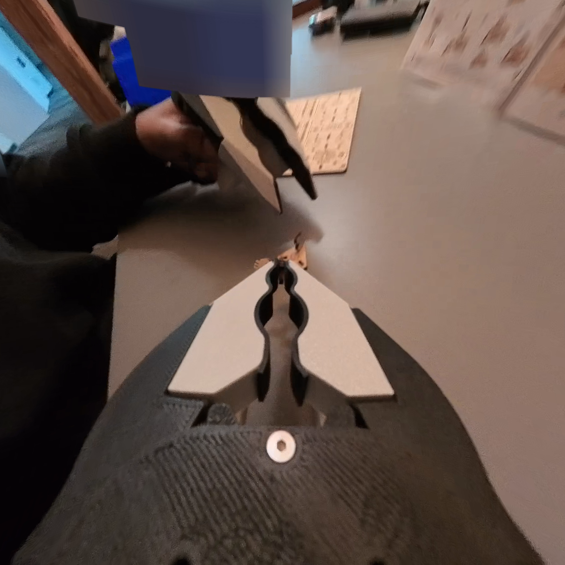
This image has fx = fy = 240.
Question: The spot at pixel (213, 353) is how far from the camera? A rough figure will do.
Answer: about 7 cm

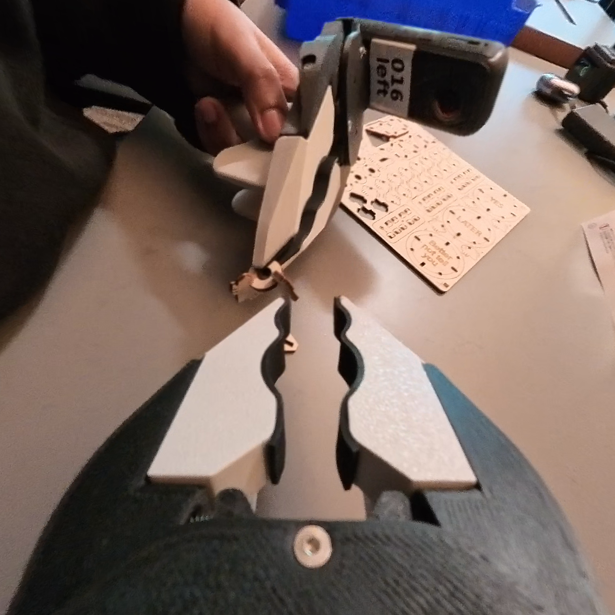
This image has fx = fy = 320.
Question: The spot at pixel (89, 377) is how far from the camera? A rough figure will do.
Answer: about 17 cm

